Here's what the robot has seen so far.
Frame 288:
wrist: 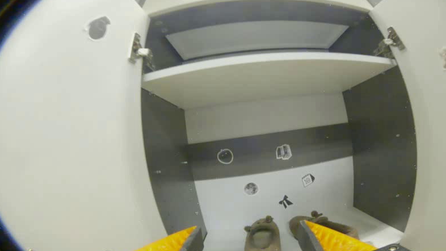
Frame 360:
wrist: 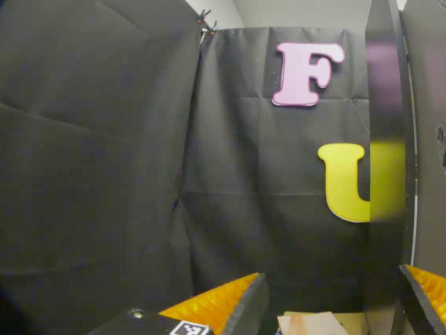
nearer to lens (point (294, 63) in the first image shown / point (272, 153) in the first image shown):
Point (294, 63) in the first image shown.
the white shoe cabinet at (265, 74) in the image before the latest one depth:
31.9 cm.
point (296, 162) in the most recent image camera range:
85.2 cm.
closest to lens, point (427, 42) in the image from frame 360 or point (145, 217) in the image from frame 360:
Point (427, 42) in the image from frame 360.
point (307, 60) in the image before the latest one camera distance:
25.8 cm.
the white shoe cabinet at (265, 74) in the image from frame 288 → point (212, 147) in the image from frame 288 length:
27.9 cm.
